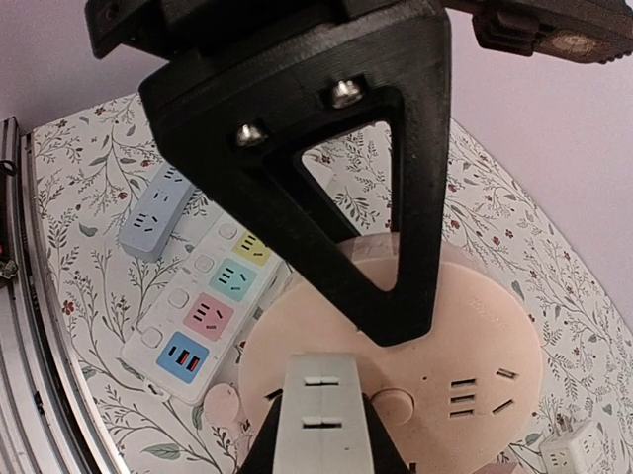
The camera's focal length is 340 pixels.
[request] Find the distance between the point at (73, 292) and the camera.
A) 1304 mm
B) 124 mm
C) 595 mm
D) 271 mm
[reply] D) 271 mm
[request] Compute the depth of the point at (149, 195) in camera coordinates.
A) 585 mm
B) 324 mm
[reply] B) 324 mm
[request] Are the camera and the point at (295, 283) separated by more than 210 mm?
A) Yes
B) No
[reply] B) No
[request] Report the depth value at the point at (372, 239).
A) 96 mm
B) 57 mm
[reply] A) 96 mm
[request] What distance separates the point at (43, 318) from the camera?
A) 252 mm
B) 137 mm
[reply] A) 252 mm
